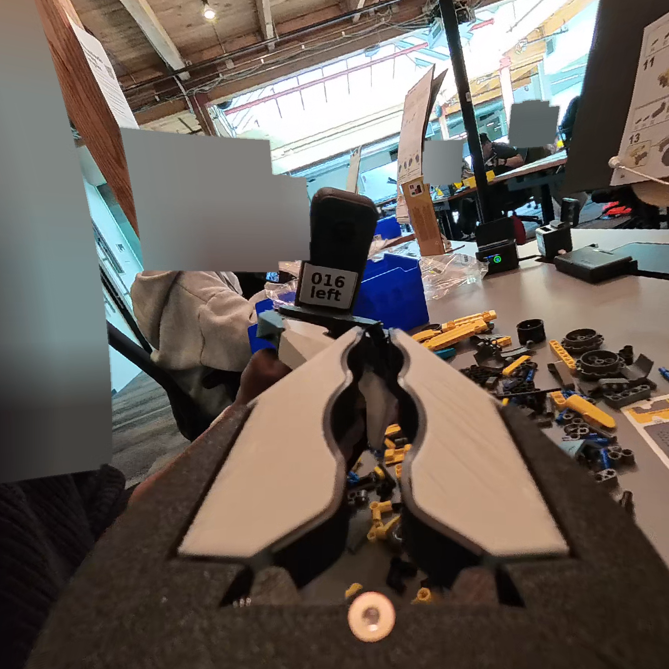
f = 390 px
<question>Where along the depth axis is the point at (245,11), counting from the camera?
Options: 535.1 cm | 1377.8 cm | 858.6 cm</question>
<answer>535.1 cm</answer>
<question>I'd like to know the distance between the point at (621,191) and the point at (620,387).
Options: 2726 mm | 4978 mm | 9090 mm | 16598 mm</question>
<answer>2726 mm</answer>
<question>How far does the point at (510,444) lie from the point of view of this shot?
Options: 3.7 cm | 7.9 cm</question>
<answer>7.9 cm</answer>
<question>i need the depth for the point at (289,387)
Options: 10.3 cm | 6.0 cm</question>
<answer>10.3 cm</answer>
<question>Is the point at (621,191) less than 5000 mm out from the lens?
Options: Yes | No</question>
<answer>Yes</answer>
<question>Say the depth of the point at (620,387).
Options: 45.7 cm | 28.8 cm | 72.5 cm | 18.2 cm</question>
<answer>28.8 cm</answer>
